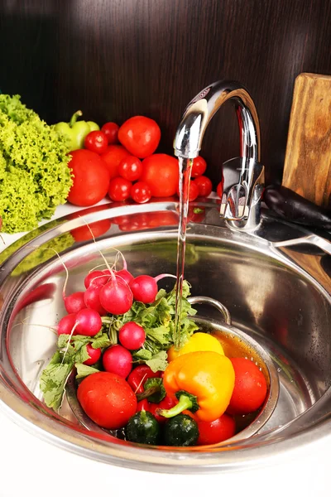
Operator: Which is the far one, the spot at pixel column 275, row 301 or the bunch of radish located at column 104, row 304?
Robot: the spot at pixel column 275, row 301
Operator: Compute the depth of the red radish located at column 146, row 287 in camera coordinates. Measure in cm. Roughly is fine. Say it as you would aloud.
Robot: one hundred eleven centimetres
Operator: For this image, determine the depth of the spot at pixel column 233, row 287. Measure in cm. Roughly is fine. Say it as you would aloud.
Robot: one hundred thirty centimetres
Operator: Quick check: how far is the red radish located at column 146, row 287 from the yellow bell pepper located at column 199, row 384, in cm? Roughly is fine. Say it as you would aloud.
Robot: seventeen centimetres
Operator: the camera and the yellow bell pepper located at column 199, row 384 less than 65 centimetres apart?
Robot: no
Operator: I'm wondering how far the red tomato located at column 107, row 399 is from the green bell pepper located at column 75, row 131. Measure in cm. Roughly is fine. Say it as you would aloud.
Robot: fifty-one centimetres
